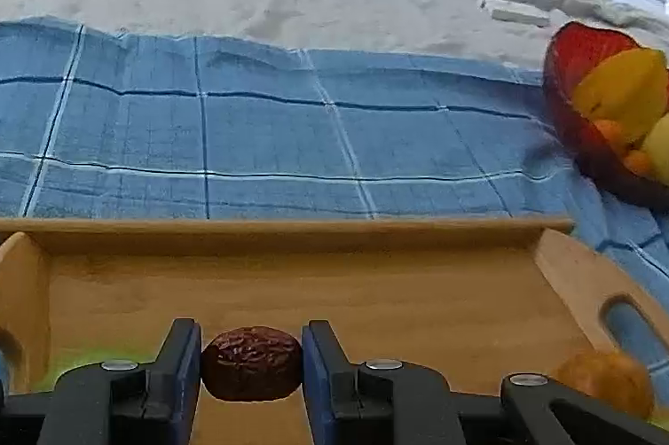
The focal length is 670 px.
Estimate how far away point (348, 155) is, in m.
0.50
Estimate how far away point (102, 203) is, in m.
0.40
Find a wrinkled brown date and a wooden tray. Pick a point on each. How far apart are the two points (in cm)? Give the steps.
Wrinkled brown date: pixel (255, 363), depth ≈ 13.3 cm
Wooden tray: pixel (477, 299), depth ≈ 36.5 cm
Gap across the image ≈ 13.3 cm
Depth gap = 36.5 - 13.3 = 23.2 cm
Distance = sqrt(gap across the image^2 + depth gap^2) = sqrt(13.3^2 + 23.2^2) = 26.7 cm
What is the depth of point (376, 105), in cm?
56.9
